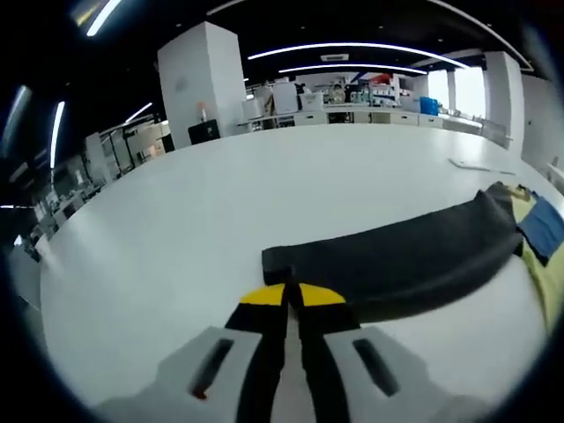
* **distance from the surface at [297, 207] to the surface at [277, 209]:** 2.7 cm.
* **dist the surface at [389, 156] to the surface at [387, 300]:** 36.4 cm.
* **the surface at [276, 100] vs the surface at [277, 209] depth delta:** 173.4 cm.
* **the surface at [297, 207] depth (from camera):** 24.3 cm.
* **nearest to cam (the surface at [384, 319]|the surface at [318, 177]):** The surface at [384, 319].
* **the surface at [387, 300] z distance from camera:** 10.0 cm.
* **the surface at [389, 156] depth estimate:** 37.2 cm.
